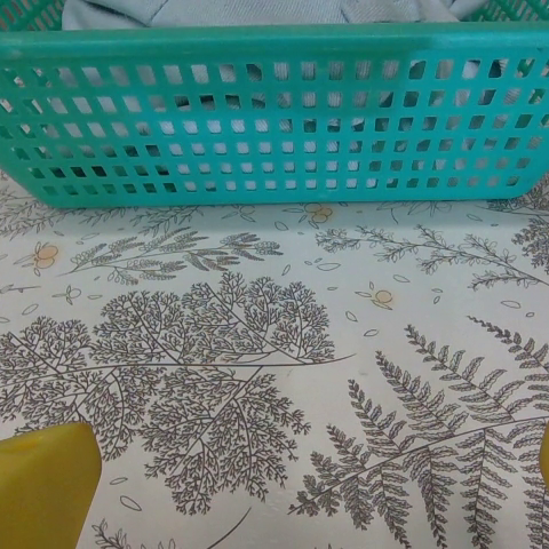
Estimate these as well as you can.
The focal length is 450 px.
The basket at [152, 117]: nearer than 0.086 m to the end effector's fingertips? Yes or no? No.
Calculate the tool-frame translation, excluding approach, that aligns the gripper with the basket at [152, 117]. Left 0.069 m / up 0.052 m.
